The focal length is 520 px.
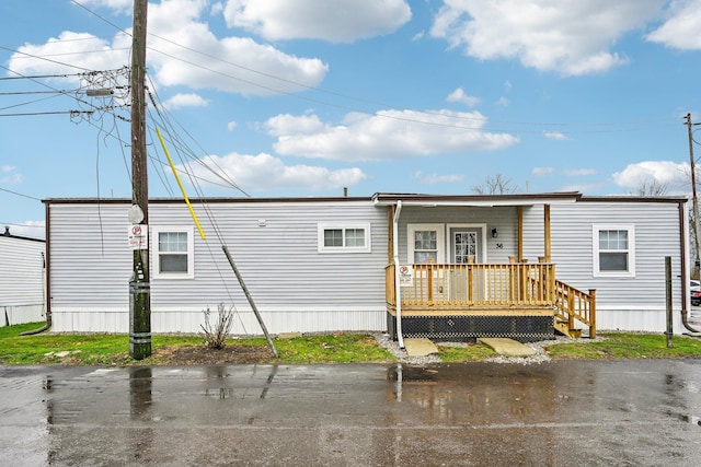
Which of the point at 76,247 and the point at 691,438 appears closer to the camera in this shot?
the point at 691,438

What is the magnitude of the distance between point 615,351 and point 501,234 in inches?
165

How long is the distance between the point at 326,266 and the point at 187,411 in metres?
7.40

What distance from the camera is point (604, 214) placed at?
44.9ft

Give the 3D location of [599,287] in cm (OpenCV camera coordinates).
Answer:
(646, 139, 1362)

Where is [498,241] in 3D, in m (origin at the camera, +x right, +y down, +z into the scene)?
(3.84, 0.20, 13.59)

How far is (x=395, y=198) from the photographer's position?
12.2 meters

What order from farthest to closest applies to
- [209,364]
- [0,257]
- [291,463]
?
[0,257]
[209,364]
[291,463]

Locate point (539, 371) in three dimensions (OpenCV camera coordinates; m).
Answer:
(3.13, 2.29, 8.70)

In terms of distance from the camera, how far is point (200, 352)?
10312 mm

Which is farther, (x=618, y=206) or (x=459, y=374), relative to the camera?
(x=618, y=206)

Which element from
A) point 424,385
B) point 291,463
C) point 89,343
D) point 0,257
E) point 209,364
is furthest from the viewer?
point 0,257

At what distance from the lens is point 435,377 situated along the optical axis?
8.25 metres

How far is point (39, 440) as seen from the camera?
542cm

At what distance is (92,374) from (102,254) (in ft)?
18.3

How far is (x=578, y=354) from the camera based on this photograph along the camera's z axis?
395 inches

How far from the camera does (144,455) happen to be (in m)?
4.89

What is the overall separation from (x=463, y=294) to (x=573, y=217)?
3.78 m

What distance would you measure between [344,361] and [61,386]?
15.1 ft

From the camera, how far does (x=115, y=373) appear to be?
8.82 meters

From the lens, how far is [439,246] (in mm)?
13594

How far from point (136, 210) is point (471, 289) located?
7.02 meters
